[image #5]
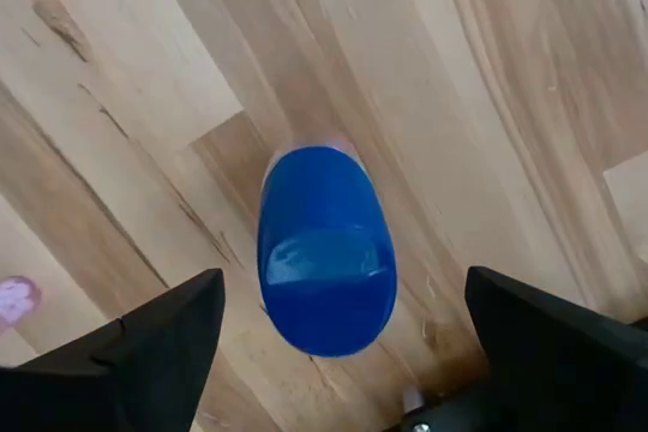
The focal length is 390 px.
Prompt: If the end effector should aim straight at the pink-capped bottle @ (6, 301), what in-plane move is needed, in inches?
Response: Left: 7.5 inches, down: 2.7 inches.

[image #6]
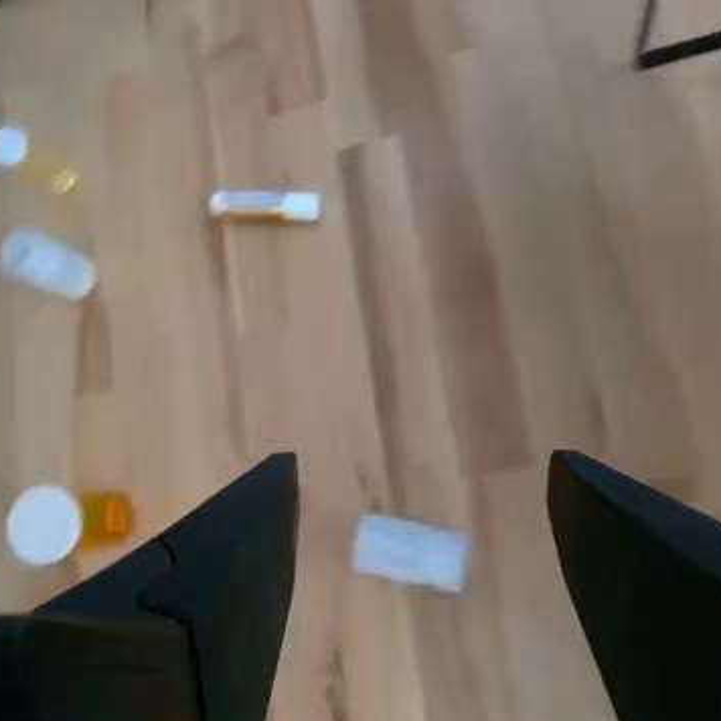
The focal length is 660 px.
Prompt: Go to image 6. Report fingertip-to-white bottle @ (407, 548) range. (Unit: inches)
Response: 10.5 inches.

